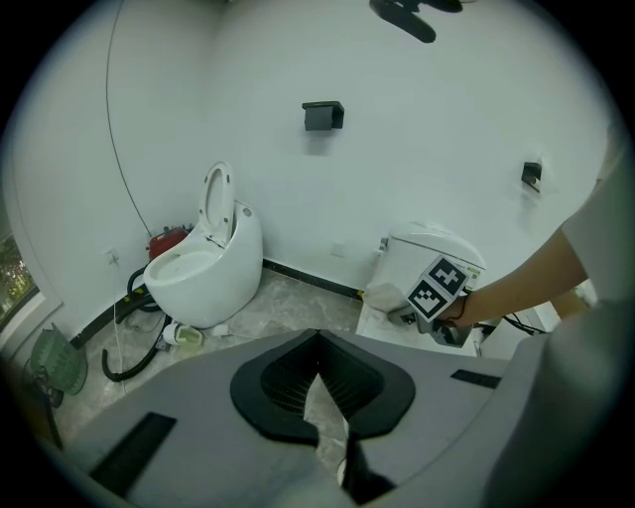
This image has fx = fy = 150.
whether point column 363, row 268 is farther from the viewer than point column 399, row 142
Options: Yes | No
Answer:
Yes
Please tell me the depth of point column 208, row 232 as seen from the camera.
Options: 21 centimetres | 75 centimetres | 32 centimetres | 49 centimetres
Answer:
75 centimetres
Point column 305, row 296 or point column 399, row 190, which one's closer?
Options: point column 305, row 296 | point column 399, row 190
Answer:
point column 399, row 190
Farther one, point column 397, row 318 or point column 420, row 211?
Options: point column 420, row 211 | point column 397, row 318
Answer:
point column 420, row 211
